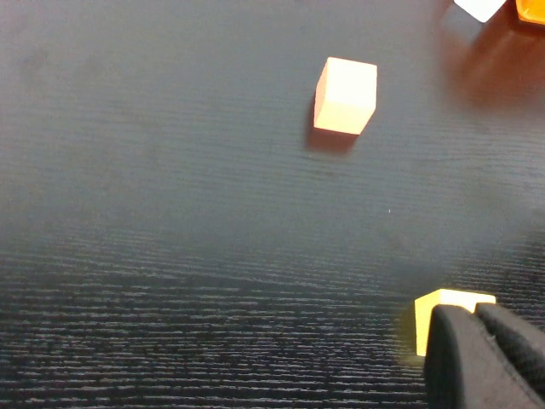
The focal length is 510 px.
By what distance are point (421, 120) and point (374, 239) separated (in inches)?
4.63

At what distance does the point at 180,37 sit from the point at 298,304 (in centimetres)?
23.4

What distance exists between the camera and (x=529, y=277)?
38.2cm

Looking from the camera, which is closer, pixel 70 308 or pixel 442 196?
pixel 70 308

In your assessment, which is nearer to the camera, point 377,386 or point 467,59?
point 377,386

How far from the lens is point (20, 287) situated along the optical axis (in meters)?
0.320

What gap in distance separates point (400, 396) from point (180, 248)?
0.171 metres

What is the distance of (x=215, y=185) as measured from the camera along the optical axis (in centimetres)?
36.8

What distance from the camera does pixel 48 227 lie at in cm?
33.8

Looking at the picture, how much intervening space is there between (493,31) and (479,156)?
0.140 metres

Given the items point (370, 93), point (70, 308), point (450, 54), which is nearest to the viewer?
point (70, 308)

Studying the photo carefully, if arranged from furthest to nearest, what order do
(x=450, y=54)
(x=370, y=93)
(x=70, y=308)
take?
(x=450, y=54), (x=370, y=93), (x=70, y=308)

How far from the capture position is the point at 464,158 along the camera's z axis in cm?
41.0

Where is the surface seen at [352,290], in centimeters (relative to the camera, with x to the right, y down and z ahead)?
(5.7, 5.4, 35.1)

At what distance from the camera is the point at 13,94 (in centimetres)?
37.4

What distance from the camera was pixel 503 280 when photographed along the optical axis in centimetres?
37.3

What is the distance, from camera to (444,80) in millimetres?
441

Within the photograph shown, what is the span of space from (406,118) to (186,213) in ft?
0.640

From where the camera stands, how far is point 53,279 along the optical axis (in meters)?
0.325

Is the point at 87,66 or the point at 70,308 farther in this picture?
the point at 87,66

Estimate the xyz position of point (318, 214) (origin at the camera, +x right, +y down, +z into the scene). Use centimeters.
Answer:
(3.5, 0.2, 37.1)

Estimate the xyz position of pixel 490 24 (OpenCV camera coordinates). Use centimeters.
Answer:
(20.3, -17.2, 47.7)

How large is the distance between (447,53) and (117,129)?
289 mm
